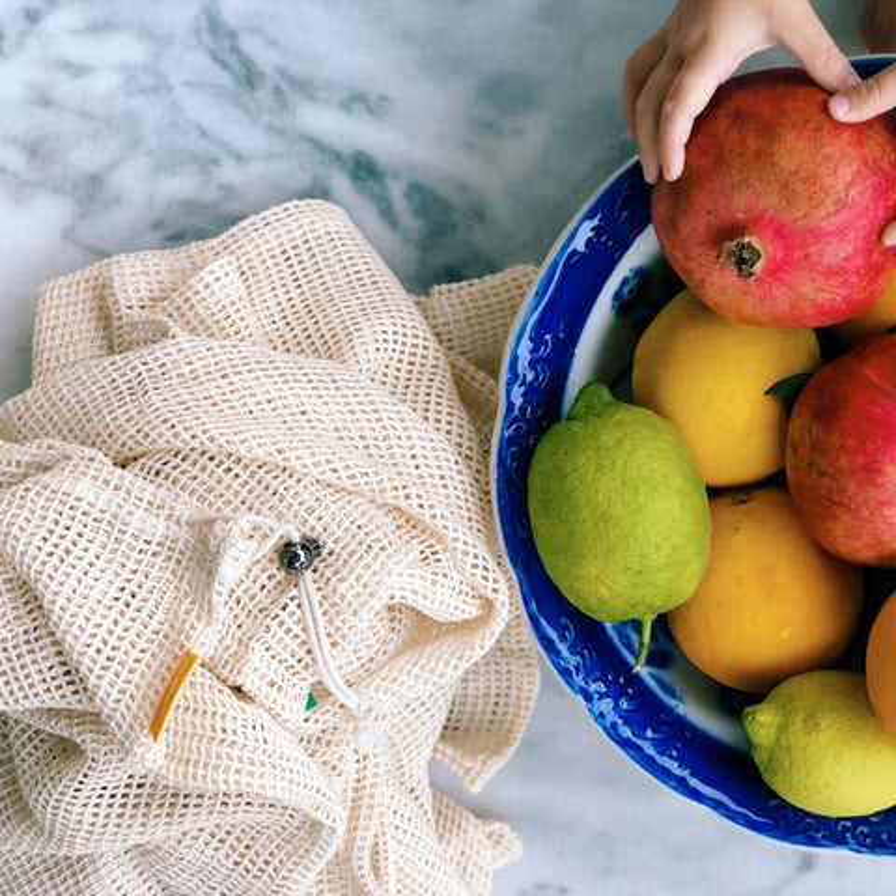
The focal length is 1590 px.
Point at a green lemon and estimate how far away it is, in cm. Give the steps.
Pixel: (618, 510)
Edge pixels: (585, 387), (641, 663)
Size in pixels = sqrt((641 - 585)**2 + (663 - 387)**2) = 282 px
Actual size ~ 10.6 cm
Depth = focal length * actual size / size in pixels = 1590 * 10.6 / 282 = 59.8 cm
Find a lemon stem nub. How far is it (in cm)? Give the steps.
Pixel: (643, 643)
Edge pixels: (637, 671), (648, 616)
Size in pixels = sqrt((648 - 637)**2 + (671 - 616)**2) = 56 px
Actual size ~ 2.2 cm
Depth = focal length * actual size / size in pixels = 1590 * 2.2 / 56 = 62.5 cm
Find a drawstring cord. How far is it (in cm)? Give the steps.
Pixel: (308, 603)
Edge pixels: (266, 518), (310, 704)
Size in pixels = sqrt((310 - 266)**2 + (704 - 518)**2) = 191 px
Actual size ~ 7.6 cm
Depth = focal length * actual size / size in pixels = 1590 * 7.6 / 191 = 63.3 cm
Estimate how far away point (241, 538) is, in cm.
61.9
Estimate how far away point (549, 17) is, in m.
0.746
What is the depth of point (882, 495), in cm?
59.2
